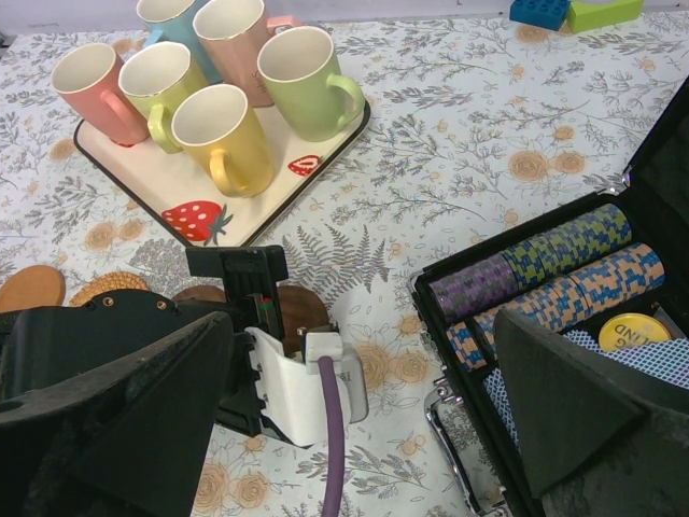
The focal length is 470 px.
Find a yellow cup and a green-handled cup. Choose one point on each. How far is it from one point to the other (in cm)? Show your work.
Yellow cup: at (219, 142), depth ≈ 43.3 cm
Green-handled cup: at (308, 86), depth ≈ 46.1 cm
Difference across the image ≈ 10.2 cm
Depth difference = 46.1 - 43.3 = 2.8 cm
Straight-line distance = √(difference across the image² + depth difference²) = √(10.2² + 2.8²) = 10.6 cm
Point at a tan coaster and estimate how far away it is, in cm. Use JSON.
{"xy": [32, 290], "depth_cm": 53.3}
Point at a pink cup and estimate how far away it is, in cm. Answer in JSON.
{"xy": [86, 70], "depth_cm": 54.7}
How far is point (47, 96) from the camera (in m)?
0.704
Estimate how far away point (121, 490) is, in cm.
8.3
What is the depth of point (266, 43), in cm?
48.4
